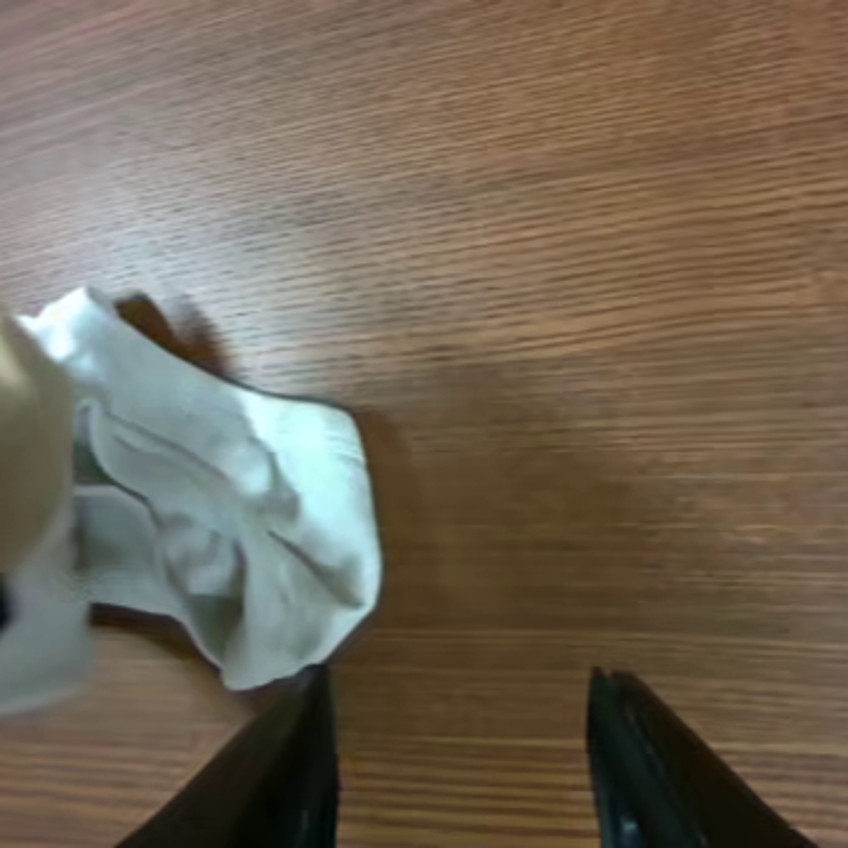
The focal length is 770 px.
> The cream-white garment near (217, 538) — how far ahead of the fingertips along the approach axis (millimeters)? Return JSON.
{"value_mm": 153}
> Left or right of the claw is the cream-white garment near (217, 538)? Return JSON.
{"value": "left"}
